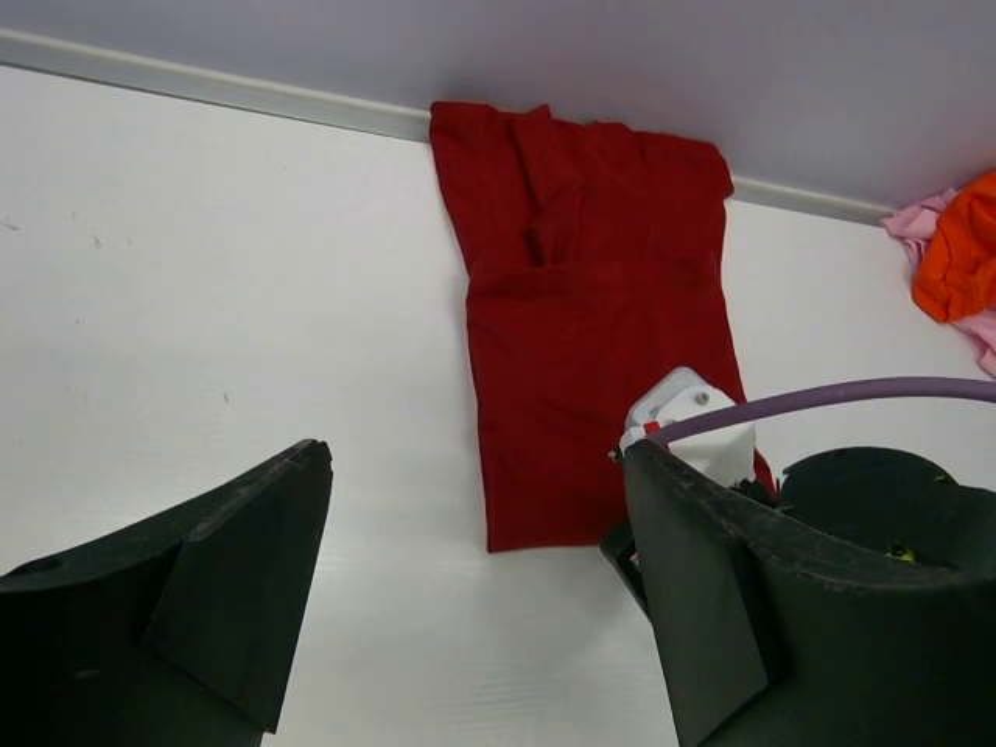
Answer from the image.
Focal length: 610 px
Along where the gripper points, the separation between its tips and the red cloth near (589, 226) is 35.1 cm.
The left-right offset of the red cloth near (589, 226) with respect to the end effector is 8.1 cm right.
